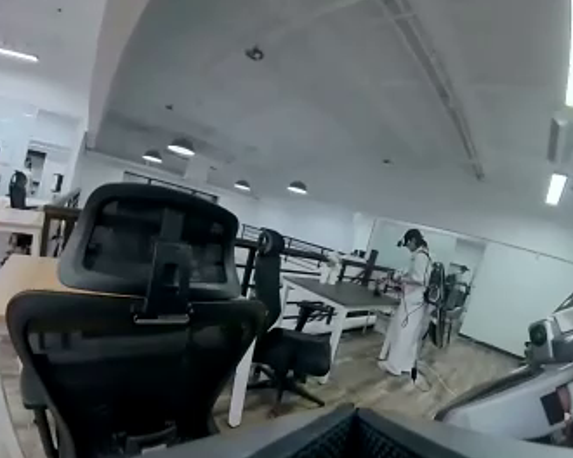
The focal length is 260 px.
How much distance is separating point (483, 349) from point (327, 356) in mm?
4458

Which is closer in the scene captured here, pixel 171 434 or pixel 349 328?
pixel 171 434

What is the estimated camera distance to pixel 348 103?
166.41 inches

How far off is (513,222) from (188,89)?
696.0cm

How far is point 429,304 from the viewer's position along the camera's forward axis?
2389mm

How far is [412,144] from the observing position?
15.784 ft

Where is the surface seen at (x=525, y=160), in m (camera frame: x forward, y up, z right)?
(3.388, 1.417, 3.976)

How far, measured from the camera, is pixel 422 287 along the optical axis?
240.1cm

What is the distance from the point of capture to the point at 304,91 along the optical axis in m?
4.28

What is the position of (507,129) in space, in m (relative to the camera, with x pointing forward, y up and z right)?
(2.967, 1.653, 3.098)

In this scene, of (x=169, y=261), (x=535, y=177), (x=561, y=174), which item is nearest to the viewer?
(x=169, y=261)

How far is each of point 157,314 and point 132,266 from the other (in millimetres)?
98

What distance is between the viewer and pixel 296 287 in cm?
251.2

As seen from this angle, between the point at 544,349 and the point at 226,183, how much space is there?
785.9 cm

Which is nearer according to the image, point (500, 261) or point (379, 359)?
point (379, 359)

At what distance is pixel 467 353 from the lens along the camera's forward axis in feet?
11.25

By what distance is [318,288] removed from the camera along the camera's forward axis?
8.251ft

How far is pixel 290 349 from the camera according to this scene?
4.982ft

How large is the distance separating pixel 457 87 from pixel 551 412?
3.85 m

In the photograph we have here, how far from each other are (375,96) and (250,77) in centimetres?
200.6

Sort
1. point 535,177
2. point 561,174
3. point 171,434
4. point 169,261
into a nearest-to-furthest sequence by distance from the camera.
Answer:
point 169,261 < point 171,434 < point 561,174 < point 535,177

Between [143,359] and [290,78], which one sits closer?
[143,359]

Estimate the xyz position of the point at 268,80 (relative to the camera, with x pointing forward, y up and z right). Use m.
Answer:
(4.238, 2.426, -0.369)
